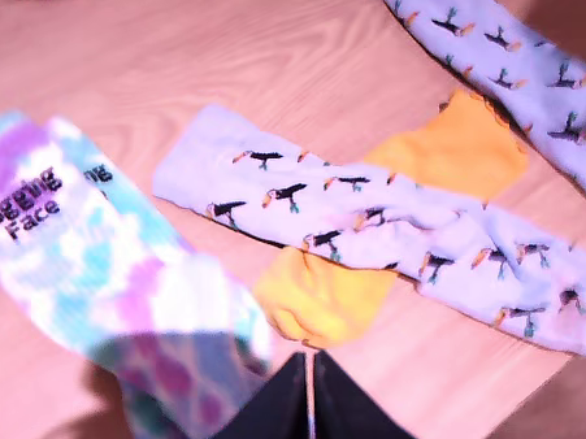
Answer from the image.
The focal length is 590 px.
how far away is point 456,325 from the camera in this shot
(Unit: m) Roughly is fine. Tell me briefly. The depth is 0.35 m.
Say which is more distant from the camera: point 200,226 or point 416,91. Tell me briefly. Point 416,91 is deeper.
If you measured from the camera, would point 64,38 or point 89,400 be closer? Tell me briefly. Point 89,400 is closer.
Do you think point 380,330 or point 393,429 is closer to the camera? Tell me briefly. point 393,429
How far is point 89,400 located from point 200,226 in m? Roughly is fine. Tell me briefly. 0.12 m
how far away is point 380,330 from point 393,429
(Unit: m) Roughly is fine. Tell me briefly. My estimate is 0.26 m.
